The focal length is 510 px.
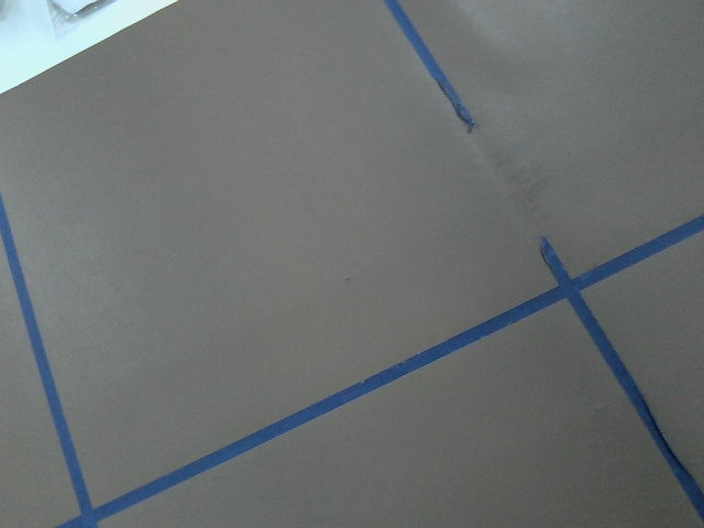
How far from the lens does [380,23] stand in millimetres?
450

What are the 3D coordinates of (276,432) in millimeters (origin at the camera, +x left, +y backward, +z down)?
(57, -385, 125)

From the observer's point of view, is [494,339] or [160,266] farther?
[160,266]

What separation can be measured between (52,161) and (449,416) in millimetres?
418

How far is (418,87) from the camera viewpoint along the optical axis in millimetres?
430

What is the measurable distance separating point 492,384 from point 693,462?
0.451 ft

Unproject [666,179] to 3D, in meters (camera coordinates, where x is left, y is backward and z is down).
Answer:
(-0.234, -0.382, -0.065)

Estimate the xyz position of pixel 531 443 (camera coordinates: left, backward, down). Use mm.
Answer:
(-125, -356, 123)

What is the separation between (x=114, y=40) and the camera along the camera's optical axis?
0.493 metres

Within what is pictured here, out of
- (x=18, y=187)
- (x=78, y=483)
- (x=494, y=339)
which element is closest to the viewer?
(x=494, y=339)

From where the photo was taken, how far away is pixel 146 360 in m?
0.414

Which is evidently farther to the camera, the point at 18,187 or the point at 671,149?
the point at 18,187

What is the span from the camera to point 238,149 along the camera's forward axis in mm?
445

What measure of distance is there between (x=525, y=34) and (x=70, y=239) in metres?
0.428

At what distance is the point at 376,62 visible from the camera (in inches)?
17.40

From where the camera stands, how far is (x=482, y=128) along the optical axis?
1.358ft

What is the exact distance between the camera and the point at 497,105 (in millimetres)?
416

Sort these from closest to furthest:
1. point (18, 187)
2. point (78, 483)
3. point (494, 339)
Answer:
point (494, 339) → point (78, 483) → point (18, 187)

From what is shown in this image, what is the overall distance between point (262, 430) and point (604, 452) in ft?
0.797

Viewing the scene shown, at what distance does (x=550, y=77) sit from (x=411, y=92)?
0.367 feet

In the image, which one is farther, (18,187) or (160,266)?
(18,187)

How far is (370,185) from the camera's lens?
41.8 cm

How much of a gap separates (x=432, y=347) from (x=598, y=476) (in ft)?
0.458
